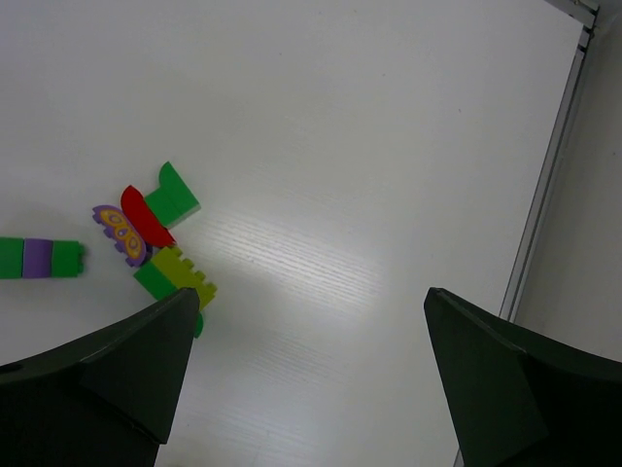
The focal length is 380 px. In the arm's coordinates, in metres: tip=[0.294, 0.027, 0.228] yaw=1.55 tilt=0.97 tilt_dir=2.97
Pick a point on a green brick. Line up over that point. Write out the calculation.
Green brick: pixel (12, 247)
Where the gripper would land: (264, 282)
Offset right in the picture ≈ -0.196 m
Offset up in the picture ≈ 0.030 m
Picture right, in the arm's axes = (cos(yaw), sin(yaw)) = (cos(1.55), sin(1.55)) = (0.021, 1.000)
Picture up, in the arm's axes = (-sin(yaw), cos(yaw)) = (-1.000, 0.021)
Move = offset right · picture right + offset up · picture up = -0.196 · (0.021, 1.000) + 0.030 · (-1.000, 0.021) = (-0.034, -0.195) m
Target = tip + move = (0.294, 0.027) + (-0.034, -0.195) = (0.260, -0.168) m
Length of the move = √((-0.034)² + (-0.195)²) = 0.198 m
Lined up before moving (within 0.02 m)? 0.198 ≥ 0.02, so no
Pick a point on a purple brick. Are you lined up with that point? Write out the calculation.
Purple brick: pixel (37, 250)
Where the gripper would land: (264, 282)
Offset right in the picture ≈ -0.183 m
Offset up in the picture ≈ 0.028 m
Picture right, in the arm's axes = (cos(yaw), sin(yaw)) = (cos(1.55), sin(1.55)) = (0.021, 1.000)
Picture up, in the arm's axes = (-sin(yaw), cos(yaw)) = (-1.000, 0.021)
Move = offset right · picture right + offset up · picture up = -0.183 · (0.021, 1.000) + 0.028 · (-1.000, 0.021) = (-0.032, -0.182) m
Target = tip + move = (0.294, 0.027) + (-0.032, -0.182) = (0.262, -0.155) m
Length of the move = √((-0.032)² + (-0.182)²) = 0.185 m
Lined up (within 0.02 m)? 0.185 ≥ 0.02, so no
